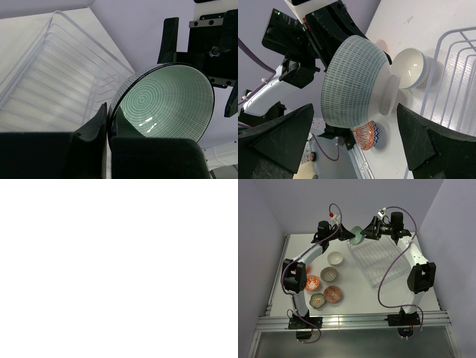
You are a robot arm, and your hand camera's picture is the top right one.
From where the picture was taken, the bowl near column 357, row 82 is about 5.1 inches away.
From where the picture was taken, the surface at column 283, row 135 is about 3.6 inches away.
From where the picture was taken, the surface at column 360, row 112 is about 5.6 inches away.
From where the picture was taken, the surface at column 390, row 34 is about 23.1 inches away.
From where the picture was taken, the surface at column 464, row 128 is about 12.7 inches away.
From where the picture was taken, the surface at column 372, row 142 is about 20.9 inches away.
